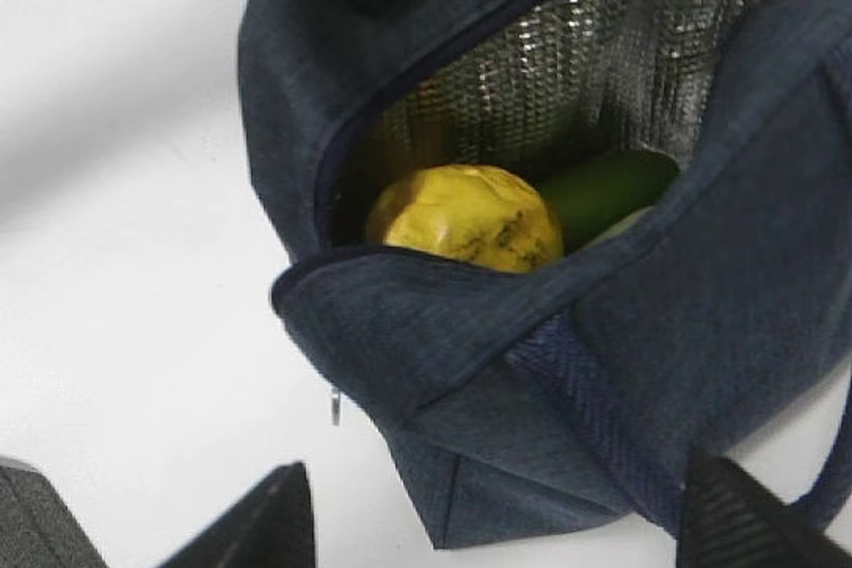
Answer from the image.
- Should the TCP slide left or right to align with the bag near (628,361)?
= right
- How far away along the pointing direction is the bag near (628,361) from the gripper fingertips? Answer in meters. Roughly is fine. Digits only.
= 0.07
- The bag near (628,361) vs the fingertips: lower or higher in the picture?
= higher
